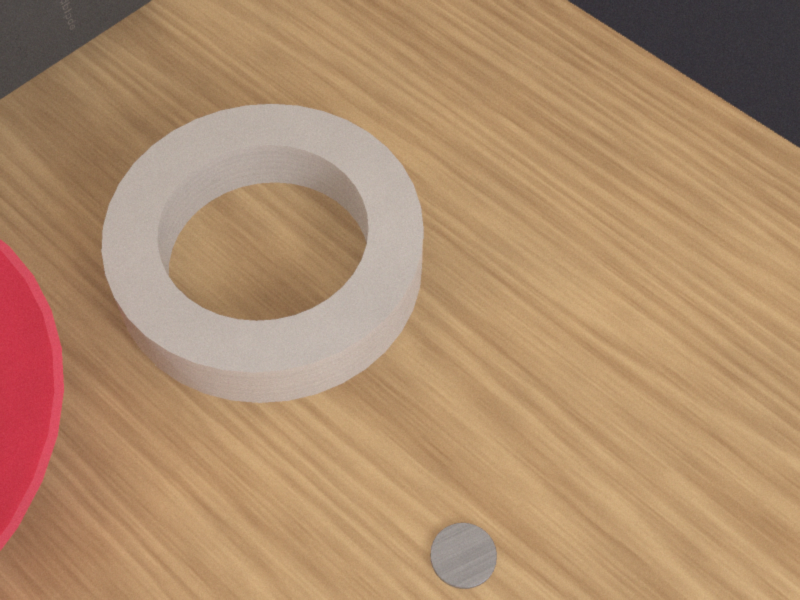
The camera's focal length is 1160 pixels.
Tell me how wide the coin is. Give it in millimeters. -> 22
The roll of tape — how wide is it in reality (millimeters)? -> 114
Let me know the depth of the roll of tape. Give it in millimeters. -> 441
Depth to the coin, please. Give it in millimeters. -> 379
